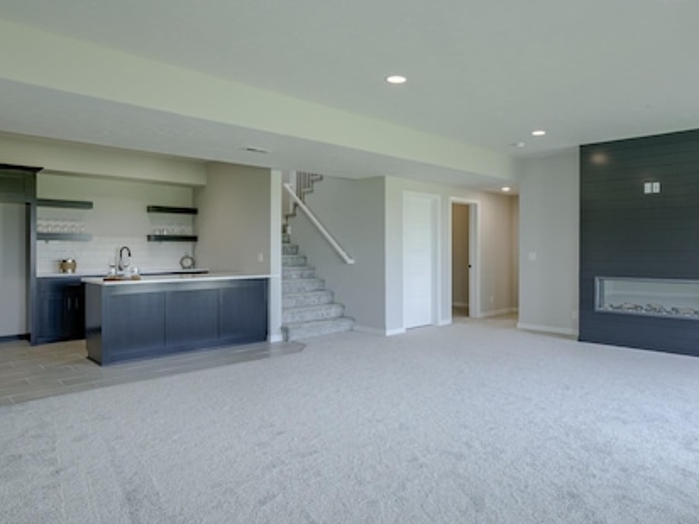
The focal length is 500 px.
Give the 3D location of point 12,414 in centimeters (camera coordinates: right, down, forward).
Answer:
(-250, 116, 423)

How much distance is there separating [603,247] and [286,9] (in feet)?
16.5

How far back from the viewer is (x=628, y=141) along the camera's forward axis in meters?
5.91

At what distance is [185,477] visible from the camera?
2.95 metres

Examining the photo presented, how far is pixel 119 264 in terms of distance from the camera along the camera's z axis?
8389 millimetres

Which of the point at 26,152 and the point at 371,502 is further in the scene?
the point at 26,152

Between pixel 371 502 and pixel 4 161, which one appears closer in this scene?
pixel 371 502

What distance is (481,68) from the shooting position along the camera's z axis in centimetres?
378

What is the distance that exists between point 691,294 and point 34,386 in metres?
7.02

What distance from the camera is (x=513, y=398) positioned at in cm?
409

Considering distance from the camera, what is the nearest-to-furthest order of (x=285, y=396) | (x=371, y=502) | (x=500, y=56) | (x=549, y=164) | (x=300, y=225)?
1. (x=371, y=502)
2. (x=500, y=56)
3. (x=285, y=396)
4. (x=549, y=164)
5. (x=300, y=225)

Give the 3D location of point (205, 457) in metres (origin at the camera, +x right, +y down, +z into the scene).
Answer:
(-0.85, 1.18, 3.22)

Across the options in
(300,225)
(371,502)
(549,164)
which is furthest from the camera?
(300,225)

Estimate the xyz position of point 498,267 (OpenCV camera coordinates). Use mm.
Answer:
(2913, 113, 9420)

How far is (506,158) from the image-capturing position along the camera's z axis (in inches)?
289

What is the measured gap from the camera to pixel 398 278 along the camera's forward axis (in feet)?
25.2

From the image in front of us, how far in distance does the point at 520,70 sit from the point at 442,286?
499 cm

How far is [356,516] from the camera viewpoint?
7.84ft

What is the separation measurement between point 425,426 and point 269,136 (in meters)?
3.00

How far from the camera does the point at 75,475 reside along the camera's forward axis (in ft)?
10.1

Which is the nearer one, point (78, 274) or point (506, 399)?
point (506, 399)

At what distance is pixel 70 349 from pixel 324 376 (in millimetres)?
3796

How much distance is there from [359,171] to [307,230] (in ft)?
7.01
